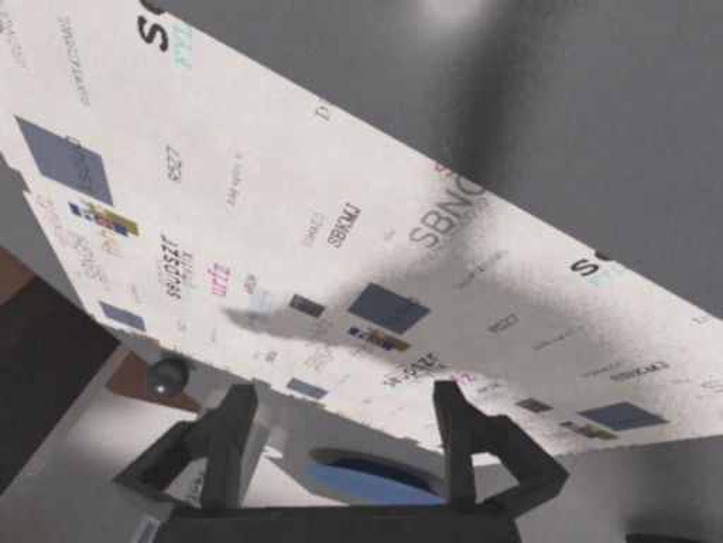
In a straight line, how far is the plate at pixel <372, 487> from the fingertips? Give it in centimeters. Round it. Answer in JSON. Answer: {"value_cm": 35}
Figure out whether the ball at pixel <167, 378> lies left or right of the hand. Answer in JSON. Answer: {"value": "left"}
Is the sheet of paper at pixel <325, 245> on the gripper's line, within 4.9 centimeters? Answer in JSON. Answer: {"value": false}
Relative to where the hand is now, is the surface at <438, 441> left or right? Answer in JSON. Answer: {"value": "right"}
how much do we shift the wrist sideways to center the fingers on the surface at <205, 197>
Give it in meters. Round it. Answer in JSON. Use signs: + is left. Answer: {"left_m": 0.04}
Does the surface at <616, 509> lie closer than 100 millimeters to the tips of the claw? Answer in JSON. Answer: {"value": false}
